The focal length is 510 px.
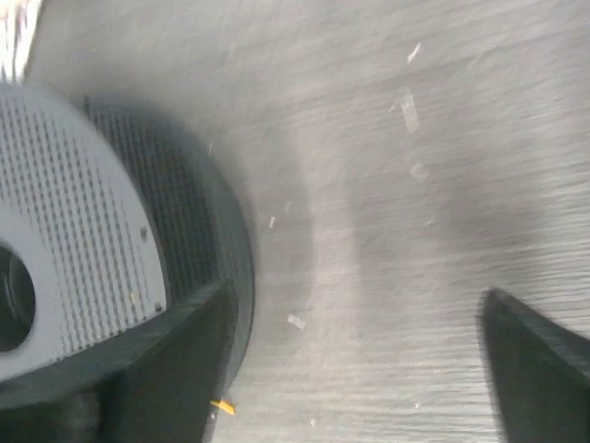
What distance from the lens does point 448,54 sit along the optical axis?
20.9 centimetres

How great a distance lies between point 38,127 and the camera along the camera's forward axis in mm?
225

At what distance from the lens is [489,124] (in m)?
0.203

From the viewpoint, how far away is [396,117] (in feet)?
0.727

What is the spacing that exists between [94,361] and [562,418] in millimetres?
80

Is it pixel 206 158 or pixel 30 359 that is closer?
pixel 30 359

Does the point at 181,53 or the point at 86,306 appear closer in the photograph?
the point at 86,306

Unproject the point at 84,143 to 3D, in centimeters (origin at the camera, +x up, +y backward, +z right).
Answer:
(3.1, -21.5, -8.2)

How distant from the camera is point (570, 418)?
72mm

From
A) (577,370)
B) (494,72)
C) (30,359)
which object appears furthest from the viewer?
(30,359)

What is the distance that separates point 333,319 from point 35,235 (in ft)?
0.440

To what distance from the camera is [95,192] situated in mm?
213

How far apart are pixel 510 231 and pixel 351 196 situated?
7.3 cm

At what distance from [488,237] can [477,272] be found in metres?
0.016

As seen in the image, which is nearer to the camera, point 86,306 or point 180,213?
point 86,306

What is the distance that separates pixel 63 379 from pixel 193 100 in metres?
0.209

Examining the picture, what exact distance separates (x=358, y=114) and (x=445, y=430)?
0.486 ft

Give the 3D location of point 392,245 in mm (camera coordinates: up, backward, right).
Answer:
(-11, -226, 45)

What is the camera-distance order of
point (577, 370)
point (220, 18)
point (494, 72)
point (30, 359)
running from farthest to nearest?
point (220, 18) > point (30, 359) > point (494, 72) > point (577, 370)

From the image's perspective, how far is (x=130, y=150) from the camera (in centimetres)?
29.3

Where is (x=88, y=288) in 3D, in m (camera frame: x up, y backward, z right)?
(-0.027, -0.219, -0.082)

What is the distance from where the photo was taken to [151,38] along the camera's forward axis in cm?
28.3

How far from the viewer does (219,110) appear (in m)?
0.265
